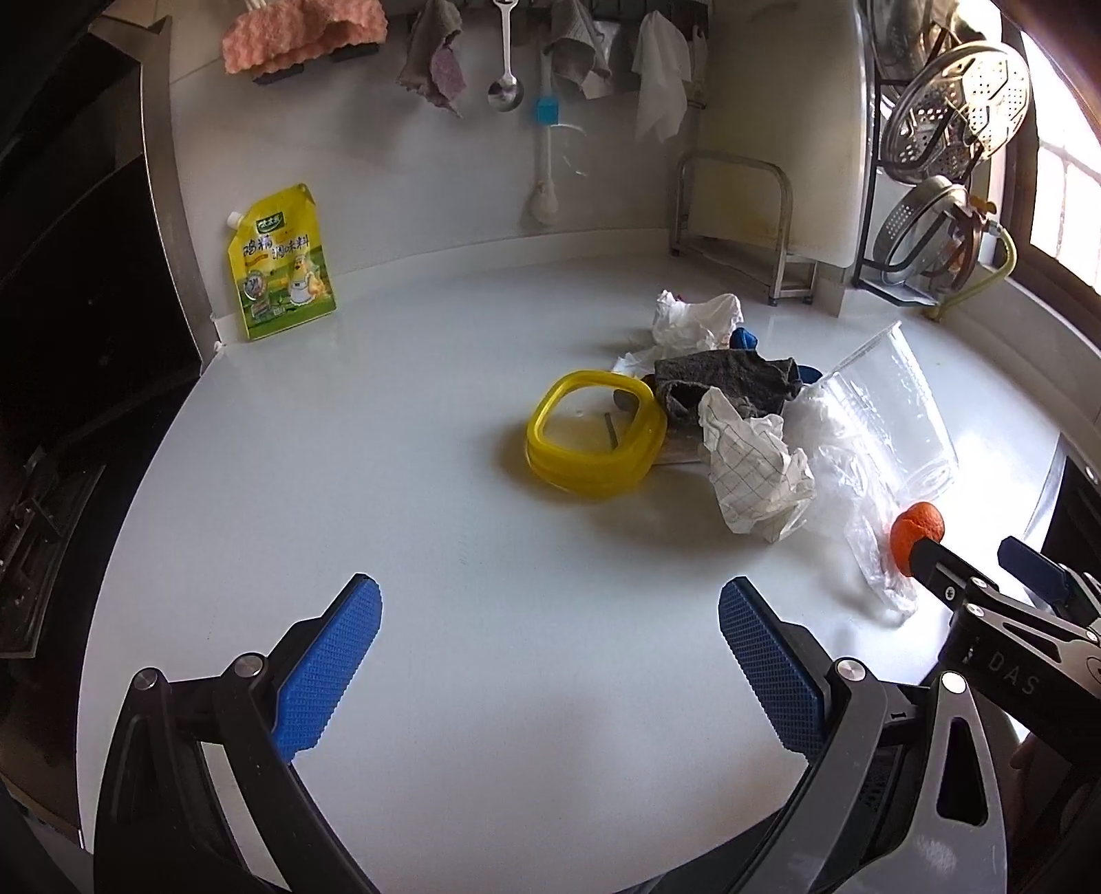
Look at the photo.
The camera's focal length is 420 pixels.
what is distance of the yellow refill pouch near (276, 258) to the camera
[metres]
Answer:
about 0.389 metres
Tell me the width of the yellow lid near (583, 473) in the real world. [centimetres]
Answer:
about 6.9 centimetres
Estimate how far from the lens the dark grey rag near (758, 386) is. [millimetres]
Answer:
about 214 millimetres
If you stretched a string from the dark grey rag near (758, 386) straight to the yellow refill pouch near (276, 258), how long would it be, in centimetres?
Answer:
about 52.2 centimetres
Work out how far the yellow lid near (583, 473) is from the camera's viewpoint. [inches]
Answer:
about 8.0 inches
